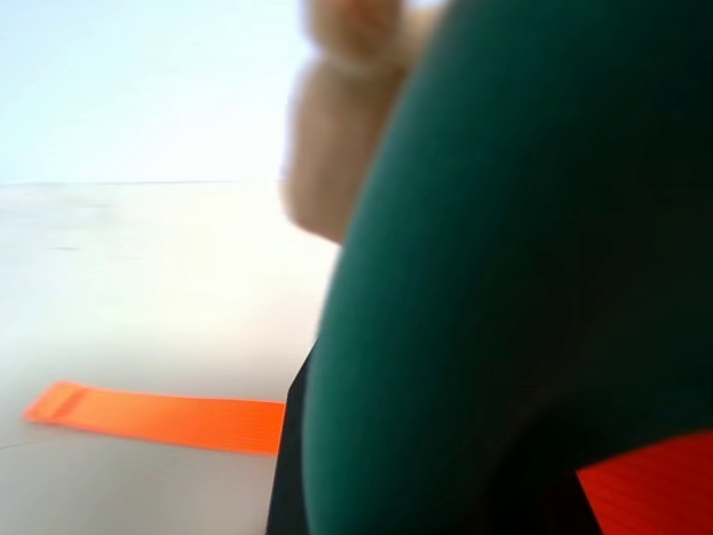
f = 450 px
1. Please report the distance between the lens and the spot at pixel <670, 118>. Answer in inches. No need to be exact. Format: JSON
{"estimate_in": 2}
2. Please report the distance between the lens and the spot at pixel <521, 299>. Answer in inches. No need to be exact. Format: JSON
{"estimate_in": 2}
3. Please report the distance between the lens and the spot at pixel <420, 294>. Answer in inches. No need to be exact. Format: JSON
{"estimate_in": 2}
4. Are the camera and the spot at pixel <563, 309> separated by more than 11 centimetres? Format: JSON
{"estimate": false}
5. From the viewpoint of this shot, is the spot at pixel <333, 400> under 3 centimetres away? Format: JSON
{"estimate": false}
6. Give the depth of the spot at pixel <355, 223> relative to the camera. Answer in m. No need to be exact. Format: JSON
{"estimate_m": 0.06}
